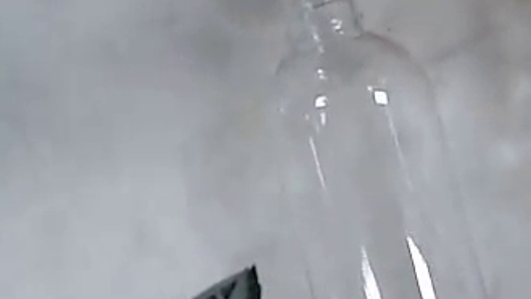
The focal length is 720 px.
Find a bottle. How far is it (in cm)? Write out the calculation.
Location: (382, 232)
Opposite edges: (295, 226), (454, 184)
Size in pixels = sqrt((454 - 295)**2 + (226 - 184)**2) = 164 px
Real size ~ 4.7 cm
Depth = focal length * real size / size in pixels = 720 * 4.7 / 164 = 20.6 cm
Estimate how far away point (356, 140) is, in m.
0.200
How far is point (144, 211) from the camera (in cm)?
19.5
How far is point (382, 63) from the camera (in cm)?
19.7
